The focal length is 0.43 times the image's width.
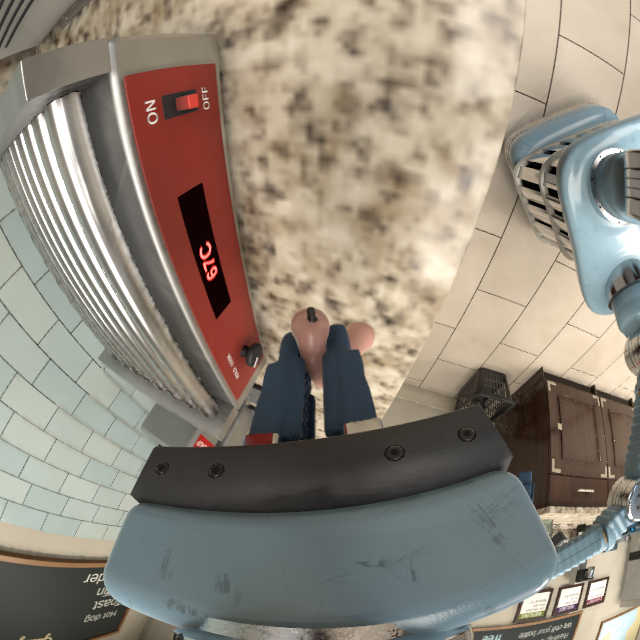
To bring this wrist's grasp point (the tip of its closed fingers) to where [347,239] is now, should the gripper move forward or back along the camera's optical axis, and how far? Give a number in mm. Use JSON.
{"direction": "forward", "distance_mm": 88}

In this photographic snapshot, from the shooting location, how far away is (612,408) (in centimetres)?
102.9

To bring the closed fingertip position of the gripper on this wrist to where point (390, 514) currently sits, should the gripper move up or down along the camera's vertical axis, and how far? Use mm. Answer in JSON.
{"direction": "down", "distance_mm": 19}

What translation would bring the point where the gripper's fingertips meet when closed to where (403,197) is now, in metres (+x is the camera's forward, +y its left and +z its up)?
(0.040, -0.066, 0.111)

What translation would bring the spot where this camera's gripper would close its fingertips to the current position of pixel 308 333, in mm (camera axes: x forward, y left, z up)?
(-33, 4, 11)

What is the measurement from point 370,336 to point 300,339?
0.322 ft

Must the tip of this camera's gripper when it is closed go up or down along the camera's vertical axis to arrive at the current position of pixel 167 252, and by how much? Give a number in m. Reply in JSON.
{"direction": "up", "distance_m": 0.069}

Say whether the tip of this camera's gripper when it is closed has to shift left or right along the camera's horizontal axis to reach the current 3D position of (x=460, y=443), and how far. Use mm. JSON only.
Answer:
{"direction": "right", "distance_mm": 33}

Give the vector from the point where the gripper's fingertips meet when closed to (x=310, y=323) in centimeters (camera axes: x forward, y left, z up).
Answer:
(-3.1, 0.3, 1.5)

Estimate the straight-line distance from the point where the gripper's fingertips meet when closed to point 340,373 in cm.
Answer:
5.0

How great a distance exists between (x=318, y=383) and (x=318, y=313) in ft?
0.124

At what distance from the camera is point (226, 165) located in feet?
0.705

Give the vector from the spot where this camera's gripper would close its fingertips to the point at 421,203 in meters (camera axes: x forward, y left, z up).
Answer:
(0.037, -0.079, 0.106)

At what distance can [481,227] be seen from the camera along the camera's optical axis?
96.6 cm

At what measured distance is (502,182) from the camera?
796mm

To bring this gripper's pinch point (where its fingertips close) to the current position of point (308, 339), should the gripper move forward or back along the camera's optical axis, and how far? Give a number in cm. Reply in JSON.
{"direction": "back", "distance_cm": 3.3}

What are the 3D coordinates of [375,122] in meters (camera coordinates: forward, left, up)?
(0.157, -0.039, 0.139)

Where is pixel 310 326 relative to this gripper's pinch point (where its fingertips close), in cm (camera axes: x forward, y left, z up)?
(-3.2, 0.3, 1.4)

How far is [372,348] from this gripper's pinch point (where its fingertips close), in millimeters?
198
